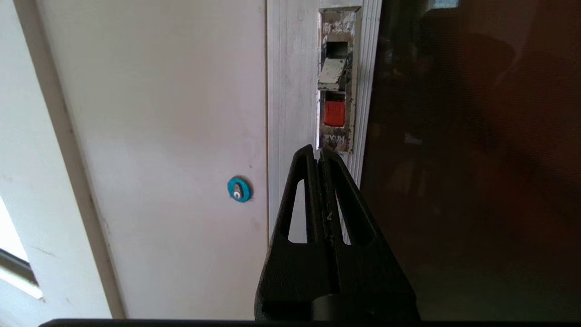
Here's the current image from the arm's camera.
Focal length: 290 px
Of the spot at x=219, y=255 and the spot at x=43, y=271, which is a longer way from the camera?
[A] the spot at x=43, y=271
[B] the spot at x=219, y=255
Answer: A
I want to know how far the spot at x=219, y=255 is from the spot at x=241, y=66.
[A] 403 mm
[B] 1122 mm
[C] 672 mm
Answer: A
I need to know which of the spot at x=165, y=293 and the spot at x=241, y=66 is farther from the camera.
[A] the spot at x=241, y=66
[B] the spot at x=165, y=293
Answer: B
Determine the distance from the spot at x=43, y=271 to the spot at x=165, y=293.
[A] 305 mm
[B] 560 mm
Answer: B
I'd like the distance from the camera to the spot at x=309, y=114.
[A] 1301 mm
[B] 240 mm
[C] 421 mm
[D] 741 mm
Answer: C
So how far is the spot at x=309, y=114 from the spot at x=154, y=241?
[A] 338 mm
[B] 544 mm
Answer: B
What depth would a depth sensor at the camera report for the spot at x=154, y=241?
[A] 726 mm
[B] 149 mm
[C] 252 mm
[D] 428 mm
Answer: A
